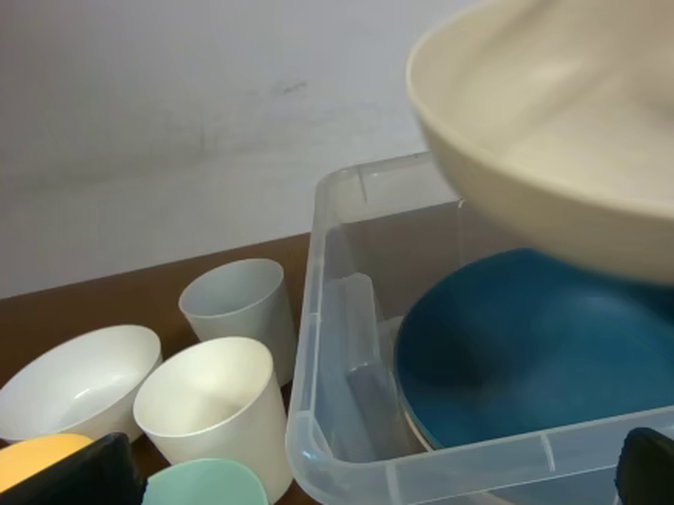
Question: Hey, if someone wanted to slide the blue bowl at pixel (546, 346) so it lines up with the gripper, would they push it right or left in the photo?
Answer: left

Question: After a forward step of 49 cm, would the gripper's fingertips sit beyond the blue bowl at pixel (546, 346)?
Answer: yes

